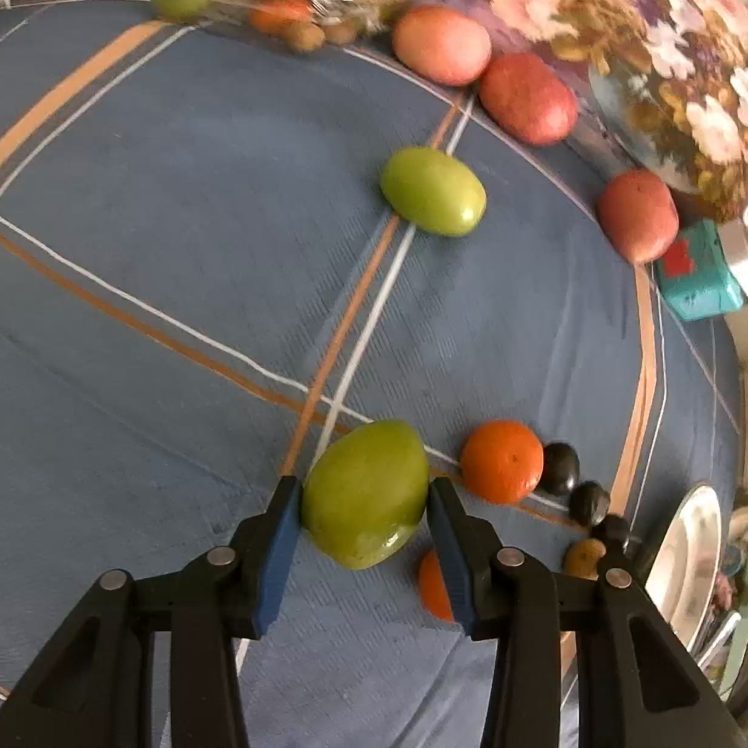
1. If you packed items into a bag while scanning the picture left to right, would the green fruit @ (366, 492) go in after the orange @ (504, 452)?
A. no
B. yes
A
2. A tray lid slides in from the camera's right side. Which is hidden first: the green fruit @ (366, 492) or the orange @ (504, 452)?
A. the green fruit
B. the orange
B
